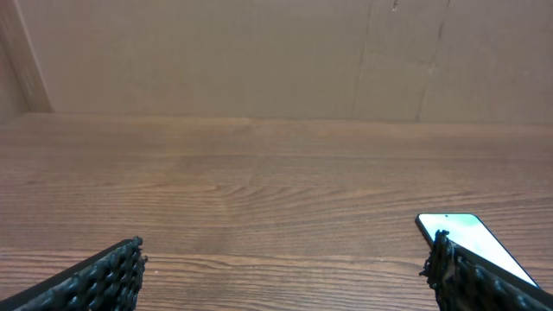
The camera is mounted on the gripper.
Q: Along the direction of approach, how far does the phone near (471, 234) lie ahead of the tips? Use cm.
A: around 17.5 cm
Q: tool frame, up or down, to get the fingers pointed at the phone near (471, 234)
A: down
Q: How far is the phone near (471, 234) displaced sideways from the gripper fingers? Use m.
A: right by 0.221 m
